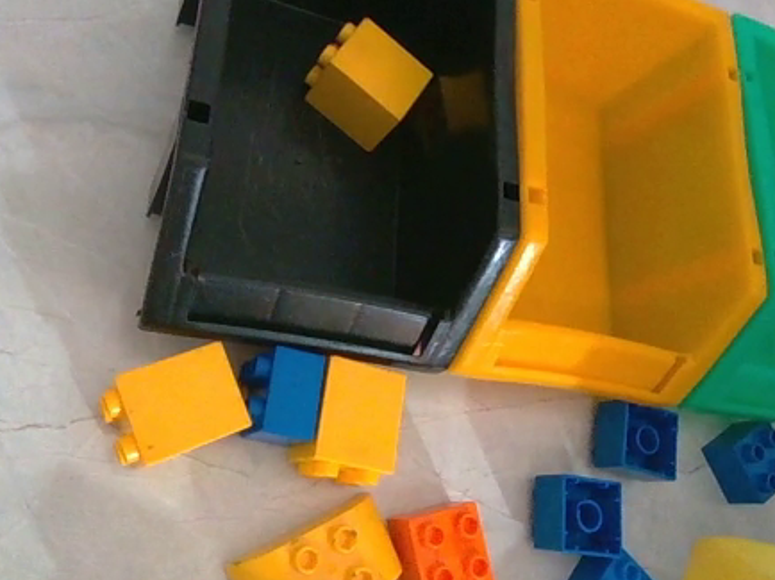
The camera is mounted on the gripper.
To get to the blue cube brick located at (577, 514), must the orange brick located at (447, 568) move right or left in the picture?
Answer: right
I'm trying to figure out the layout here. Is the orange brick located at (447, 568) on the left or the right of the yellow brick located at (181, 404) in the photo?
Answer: right
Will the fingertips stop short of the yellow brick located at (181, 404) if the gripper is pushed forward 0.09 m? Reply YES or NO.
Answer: YES
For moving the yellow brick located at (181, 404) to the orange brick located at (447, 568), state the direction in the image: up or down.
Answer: down
